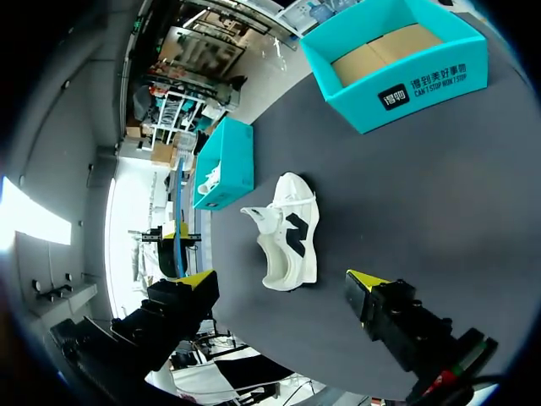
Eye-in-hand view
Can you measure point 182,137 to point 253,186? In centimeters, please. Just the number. 270.8
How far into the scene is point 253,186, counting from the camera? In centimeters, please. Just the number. 64.4
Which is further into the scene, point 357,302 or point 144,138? point 144,138
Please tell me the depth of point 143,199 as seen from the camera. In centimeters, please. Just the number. 339.5
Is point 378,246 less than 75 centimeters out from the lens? yep
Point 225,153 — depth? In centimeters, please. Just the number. 59.0
